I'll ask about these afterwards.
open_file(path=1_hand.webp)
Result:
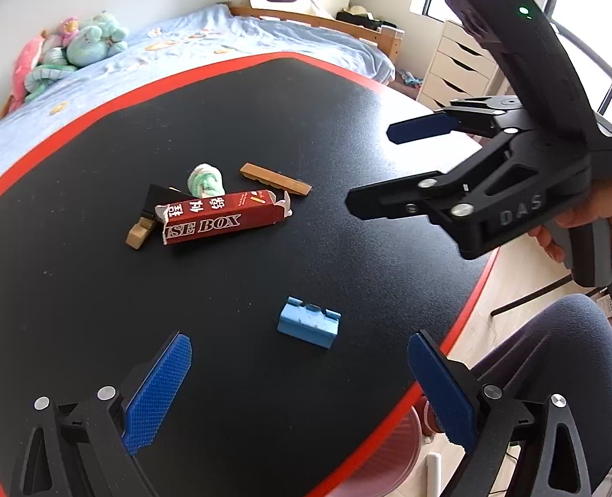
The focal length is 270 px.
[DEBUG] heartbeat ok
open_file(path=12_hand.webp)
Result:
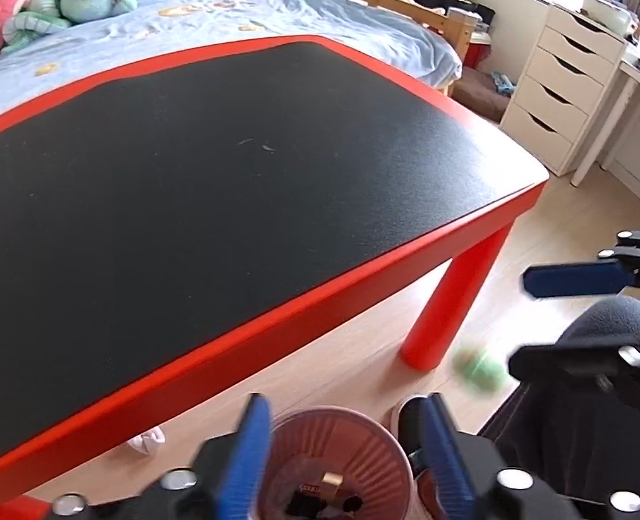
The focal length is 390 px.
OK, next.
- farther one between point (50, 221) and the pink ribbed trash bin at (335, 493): The pink ribbed trash bin at (335, 493)
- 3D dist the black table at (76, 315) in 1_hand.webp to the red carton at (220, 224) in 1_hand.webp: 123 millimetres
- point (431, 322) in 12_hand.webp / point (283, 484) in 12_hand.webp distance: 372 millimetres
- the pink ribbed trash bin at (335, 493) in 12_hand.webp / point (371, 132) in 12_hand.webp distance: 530 millimetres
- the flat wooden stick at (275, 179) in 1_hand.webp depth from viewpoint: 212 millimetres
